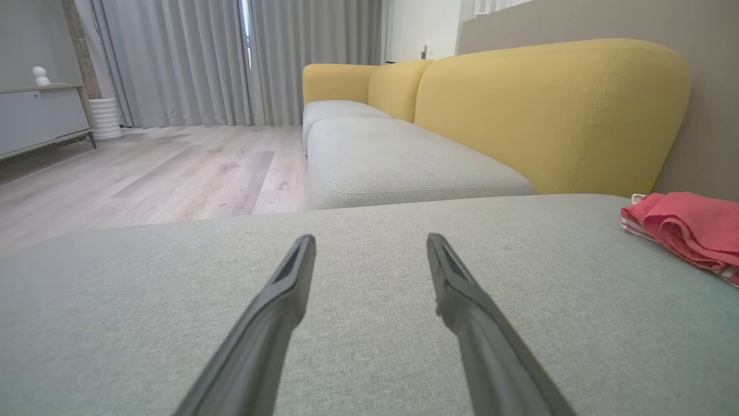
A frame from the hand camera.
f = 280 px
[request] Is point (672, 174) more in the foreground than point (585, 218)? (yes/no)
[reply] no
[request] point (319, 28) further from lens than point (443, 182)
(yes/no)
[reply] yes
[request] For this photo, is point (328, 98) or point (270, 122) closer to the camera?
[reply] Point (328, 98) is closest.
